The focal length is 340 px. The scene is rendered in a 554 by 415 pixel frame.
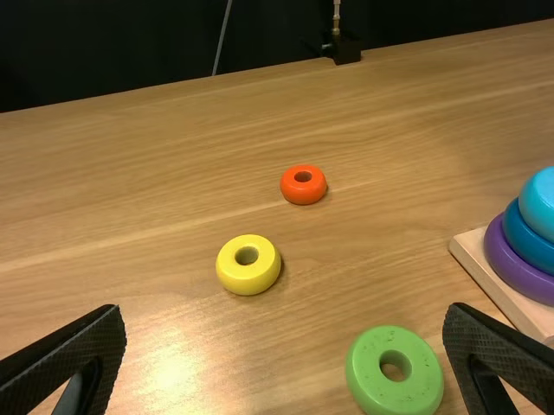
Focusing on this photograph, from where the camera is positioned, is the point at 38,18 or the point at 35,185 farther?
the point at 38,18

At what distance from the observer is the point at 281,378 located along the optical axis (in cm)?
20.3

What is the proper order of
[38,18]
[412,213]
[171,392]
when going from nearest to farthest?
[171,392], [412,213], [38,18]

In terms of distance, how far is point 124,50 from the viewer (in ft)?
2.004

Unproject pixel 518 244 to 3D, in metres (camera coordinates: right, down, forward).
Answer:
(0.144, 0.023, 0.202)

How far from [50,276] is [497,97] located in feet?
1.792

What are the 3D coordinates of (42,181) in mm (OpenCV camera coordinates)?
(-268, -27, 379)

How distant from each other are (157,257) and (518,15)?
901 millimetres

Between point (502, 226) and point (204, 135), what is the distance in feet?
1.096

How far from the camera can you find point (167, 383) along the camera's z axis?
0.206 meters

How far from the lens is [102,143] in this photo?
0.432 meters

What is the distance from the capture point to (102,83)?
635 mm

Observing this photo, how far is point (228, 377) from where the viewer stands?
0.206m

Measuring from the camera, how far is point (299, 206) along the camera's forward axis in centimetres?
31.6

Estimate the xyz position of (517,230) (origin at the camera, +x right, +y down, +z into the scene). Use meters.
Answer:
(0.144, 0.015, 0.203)

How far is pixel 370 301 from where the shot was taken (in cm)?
23.7

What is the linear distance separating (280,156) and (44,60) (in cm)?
50.8

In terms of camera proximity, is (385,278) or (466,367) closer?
(466,367)

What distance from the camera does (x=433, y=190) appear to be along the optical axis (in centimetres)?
31.8

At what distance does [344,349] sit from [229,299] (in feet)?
0.287

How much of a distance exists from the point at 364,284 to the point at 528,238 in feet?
0.346

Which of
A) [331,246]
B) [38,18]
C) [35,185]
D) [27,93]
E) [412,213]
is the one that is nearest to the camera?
[331,246]

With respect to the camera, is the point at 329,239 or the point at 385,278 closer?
the point at 385,278
